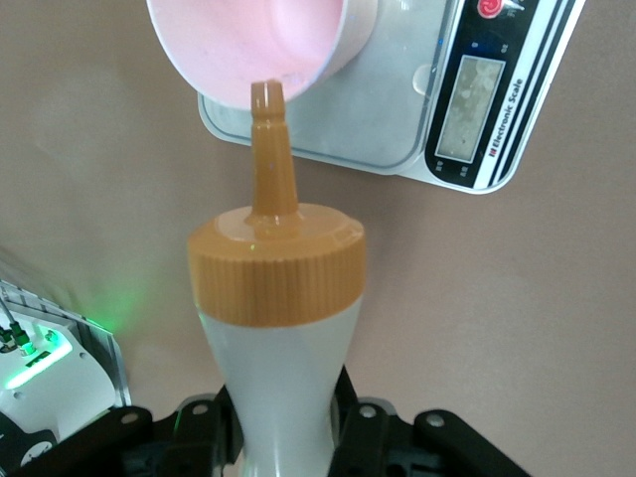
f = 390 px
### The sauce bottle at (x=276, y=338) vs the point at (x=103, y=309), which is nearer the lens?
The sauce bottle at (x=276, y=338).

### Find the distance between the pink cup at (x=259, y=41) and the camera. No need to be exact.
18 centimeters.

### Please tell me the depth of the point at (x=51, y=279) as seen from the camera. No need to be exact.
49 centimeters.

